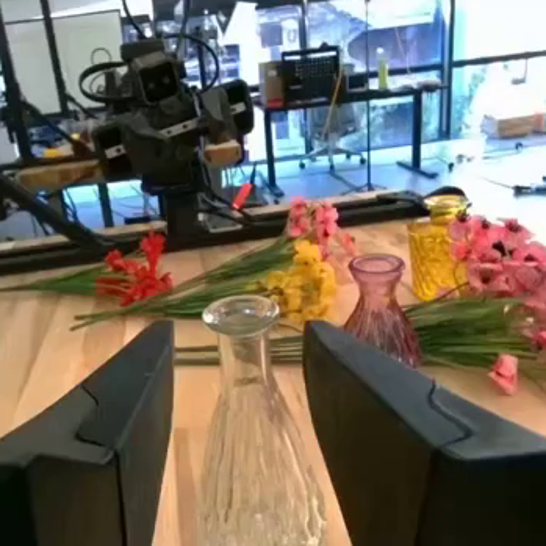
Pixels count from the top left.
Question: For the purple vase, what's the left/right correction for the gripper in m? Leave out the unit. Use signs: + is right.
Answer: 0.11

Question: Ignoring left-right and up-down, how far ahead of the fingers along the approach axis is the purple vase in m? Leave out the unit.
Answer: 0.23

